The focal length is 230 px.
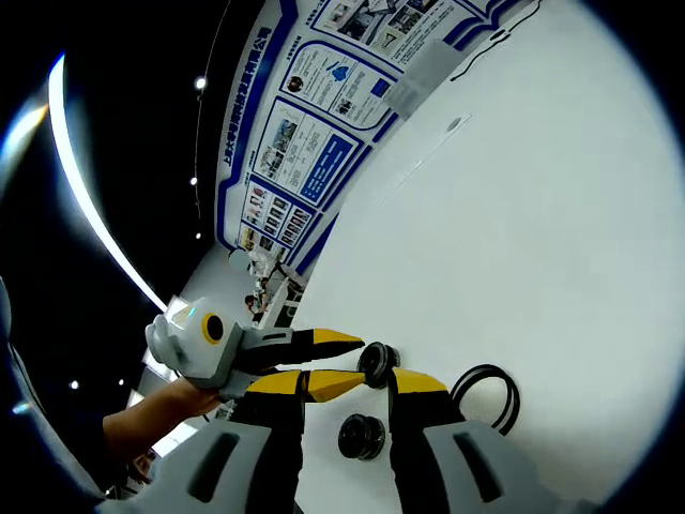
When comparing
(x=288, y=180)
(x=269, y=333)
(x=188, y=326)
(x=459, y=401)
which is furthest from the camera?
(x=288, y=180)

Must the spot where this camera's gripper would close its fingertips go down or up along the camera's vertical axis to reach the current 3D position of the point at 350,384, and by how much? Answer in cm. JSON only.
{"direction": "down", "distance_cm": 3.6}

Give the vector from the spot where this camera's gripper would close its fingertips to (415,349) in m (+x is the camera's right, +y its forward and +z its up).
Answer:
(0.053, 0.048, -0.009)

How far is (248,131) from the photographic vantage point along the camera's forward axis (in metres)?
2.164

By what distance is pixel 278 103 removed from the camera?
1839 millimetres

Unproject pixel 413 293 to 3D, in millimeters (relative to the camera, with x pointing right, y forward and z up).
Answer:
(67, 221, -29)

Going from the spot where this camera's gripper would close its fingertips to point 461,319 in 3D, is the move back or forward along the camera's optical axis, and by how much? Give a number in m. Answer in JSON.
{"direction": "forward", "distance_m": 0.021}

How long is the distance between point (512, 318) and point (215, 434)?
0.503 feet

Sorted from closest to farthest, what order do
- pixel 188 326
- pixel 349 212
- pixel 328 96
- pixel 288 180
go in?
pixel 188 326 → pixel 349 212 → pixel 328 96 → pixel 288 180

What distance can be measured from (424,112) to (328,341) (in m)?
0.767

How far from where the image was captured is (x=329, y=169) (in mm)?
2433

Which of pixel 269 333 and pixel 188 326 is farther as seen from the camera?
pixel 269 333

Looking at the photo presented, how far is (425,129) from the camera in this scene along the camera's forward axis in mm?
496

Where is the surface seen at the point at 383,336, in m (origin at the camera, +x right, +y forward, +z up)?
(0.039, 0.228, -0.075)

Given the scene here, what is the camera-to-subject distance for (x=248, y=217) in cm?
342.4

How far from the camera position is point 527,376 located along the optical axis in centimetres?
7.9

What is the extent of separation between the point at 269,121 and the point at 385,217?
2386 millimetres

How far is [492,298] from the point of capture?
0.129 m

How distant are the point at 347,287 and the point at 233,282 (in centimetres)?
430.5

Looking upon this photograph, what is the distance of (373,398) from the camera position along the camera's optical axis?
183 millimetres

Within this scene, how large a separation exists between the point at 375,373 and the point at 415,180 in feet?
1.098

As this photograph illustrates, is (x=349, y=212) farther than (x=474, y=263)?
Yes

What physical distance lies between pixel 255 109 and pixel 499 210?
2687 millimetres

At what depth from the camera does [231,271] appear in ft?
13.634

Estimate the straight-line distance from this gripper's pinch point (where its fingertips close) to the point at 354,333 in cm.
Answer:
16.7

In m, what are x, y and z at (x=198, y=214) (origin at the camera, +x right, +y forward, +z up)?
(-2.730, 3.457, 0.931)

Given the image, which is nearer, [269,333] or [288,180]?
[269,333]
